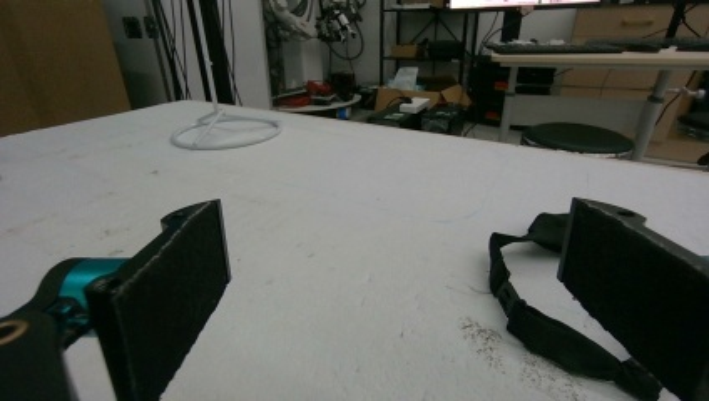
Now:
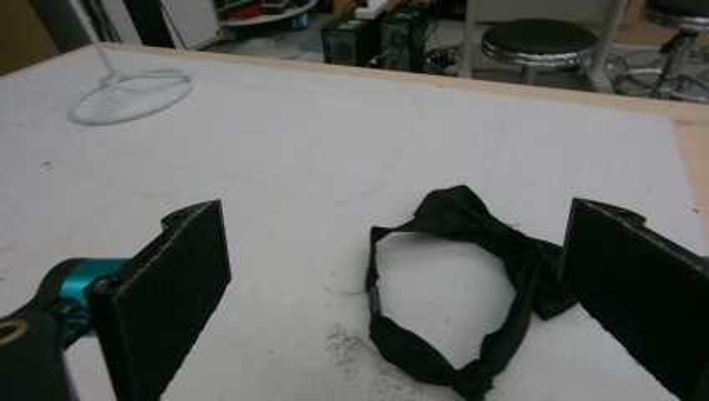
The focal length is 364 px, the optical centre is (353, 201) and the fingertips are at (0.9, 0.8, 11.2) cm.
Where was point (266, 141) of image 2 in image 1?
[359, 172]
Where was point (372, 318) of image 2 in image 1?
[506, 312]
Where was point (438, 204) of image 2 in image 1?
[553, 223]
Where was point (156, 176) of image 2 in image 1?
[257, 188]
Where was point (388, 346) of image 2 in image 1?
[536, 336]
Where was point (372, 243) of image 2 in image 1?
[493, 249]
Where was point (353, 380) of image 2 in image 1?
[499, 366]
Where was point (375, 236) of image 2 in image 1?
[496, 243]
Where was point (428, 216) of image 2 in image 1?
[546, 230]
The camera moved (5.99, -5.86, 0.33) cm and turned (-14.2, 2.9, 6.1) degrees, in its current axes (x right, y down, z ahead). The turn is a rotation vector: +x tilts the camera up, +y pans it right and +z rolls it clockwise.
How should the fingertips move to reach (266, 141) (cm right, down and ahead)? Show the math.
In image 1: (359, 172)
Lens distortion: small
With the camera's turn undone = (359, 172) rotated by (14.2, -2.9, -6.1) degrees = (332, 78)
Disparity in x = 332 − 266 = 66 px
Pixels from centre = 332 − 353 = -21 px
Depth = (focal length × move right − pixels from centre × move ahead) / disparity = (364 × 5.99 − (-21) × 0.33) / 66 = (2180.36 − (-6.93)) / 66 = 2187.29 / 66 = 33.1 cm
Right of the camera = (x − centre x) × depth / focal length = (266 − 353) × 33.1 / 364 = -7.9 cm
Down from the camera = (y − centre y) × depth / focal length = (141 − 201) × 33.1 / 364 = -5.5 cm
From the fingertips = (right, down, depth) − fingertips = (-7.9, -5.5, 33.1) − (0.9, 0.8, 11.2) = (-8.8, -6.3, 21.9) cm
Between the fingers? no
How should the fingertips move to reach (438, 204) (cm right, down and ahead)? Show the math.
In image 1: (553, 223)
Lens distortion: small
With the camera's turn undone = (553, 223) rotated by (14.2, -2.9, -6.1) degrees = (530, 112)
Disparity in x = 530 − 438 = 92 px
Pixels from centre = 530 − 353 = 177 px
Depth = (focal length × move right − pixels from centre × move ahead) / disparity = (364 × 5.99 − 177 × 0.33) / 92 = (2180.36 − 58.41) / 92 = 2121.95 / 92 = 23.1 cm
Right of the camera = (x − centre x) × depth / focal length = (438 − 353) × 23.1 / 364 = 5.4 cm
Down from the camera = (y − centre y) × depth / focal length = (204 − 201) × 23.1 / 364 = 0.2 cm
From the fingertips = (right, down, depth) − fingertips = (5.4, 0.2, 23.1) − (0.9, 0.8, 11.2) = (4.5, -0.6, 11.9) cm
Between the fingers? no
